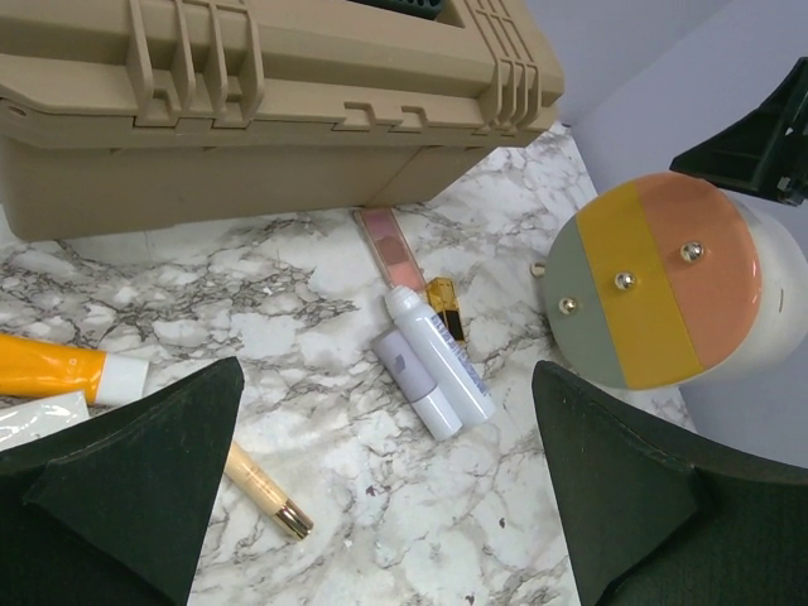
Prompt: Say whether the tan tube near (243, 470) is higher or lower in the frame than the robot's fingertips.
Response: In the frame, the tan tube near (243, 470) appears lower than the robot's fingertips.

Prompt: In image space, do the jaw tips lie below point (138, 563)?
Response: No.

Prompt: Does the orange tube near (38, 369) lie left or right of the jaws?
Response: left

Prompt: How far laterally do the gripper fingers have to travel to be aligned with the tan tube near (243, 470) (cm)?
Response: Just about 11.4cm to the left.

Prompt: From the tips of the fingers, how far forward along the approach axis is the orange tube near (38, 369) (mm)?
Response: Still 89mm.

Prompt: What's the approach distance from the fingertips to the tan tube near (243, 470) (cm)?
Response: 5.9cm in the pointing direction.

